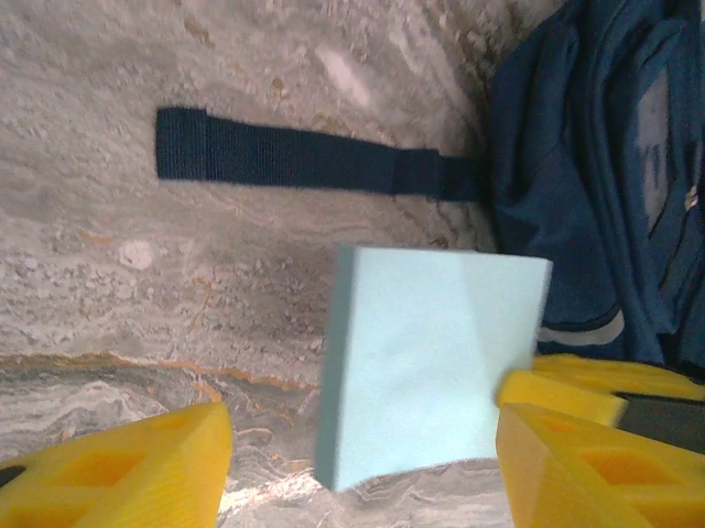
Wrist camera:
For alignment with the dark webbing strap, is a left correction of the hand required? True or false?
true
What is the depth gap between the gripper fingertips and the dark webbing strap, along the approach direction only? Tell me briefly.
10.9 cm forward.
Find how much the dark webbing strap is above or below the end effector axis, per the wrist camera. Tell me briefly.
Around 3.4 cm up, I think.
